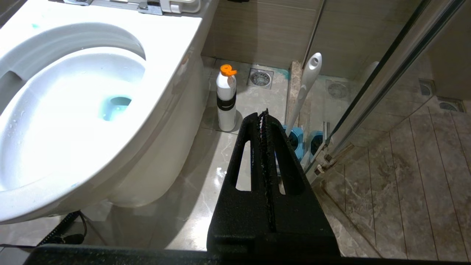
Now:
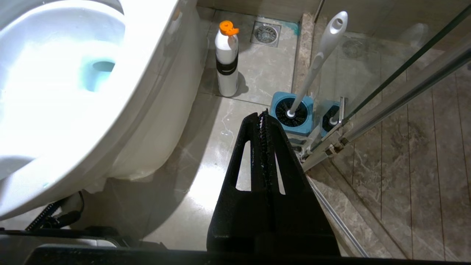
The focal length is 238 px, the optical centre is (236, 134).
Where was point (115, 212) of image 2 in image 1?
[116, 240]
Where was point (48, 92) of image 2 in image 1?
[71, 121]
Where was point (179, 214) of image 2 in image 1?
[179, 241]
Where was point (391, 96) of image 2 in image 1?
[357, 112]
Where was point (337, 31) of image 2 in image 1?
[314, 67]
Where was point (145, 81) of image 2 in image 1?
[160, 106]
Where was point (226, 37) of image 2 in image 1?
[225, 78]
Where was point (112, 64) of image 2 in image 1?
[129, 99]
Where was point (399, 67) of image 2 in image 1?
[360, 90]
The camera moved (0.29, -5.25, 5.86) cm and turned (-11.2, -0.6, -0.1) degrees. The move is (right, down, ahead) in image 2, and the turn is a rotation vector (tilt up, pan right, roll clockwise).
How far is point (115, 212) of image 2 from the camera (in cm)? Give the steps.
In image 1: (116, 240)
Lens distortion: small
Without the rotation = (116, 240) rotated by (11.2, 0.6, 0.1) degrees = (126, 188)
Parallax in y = 188 - 212 = -24 px
Pixels from centre = 188 - 134 = 54 px
Depth = (focal length * move down - pixels from centre * move ahead) / parallax = (238 * (-5.25) - 54 * 5.86) / (-24) = (-1249.5 - 316.44) / (-24) = -1565.94 / (-24) = 65.2 cm
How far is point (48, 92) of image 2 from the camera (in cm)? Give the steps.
In image 1: (71, 121)
Lens distortion: small
Without the rotation = (71, 121) rotated by (11.2, 0.6, 0.1) degrees = (70, 73)
Parallax in x = 70 - 48 = 22 px
Pixels from centre = 70 - 236 = -166 px
Depth = (focal length * move right - pixels from centre * move ahead) / parallax = (238 * 0.29 - (-166) * 5.86) / 22 = (69.02 - (-972.76)) / 22 = 1041.78 / 22 = 47.4 cm
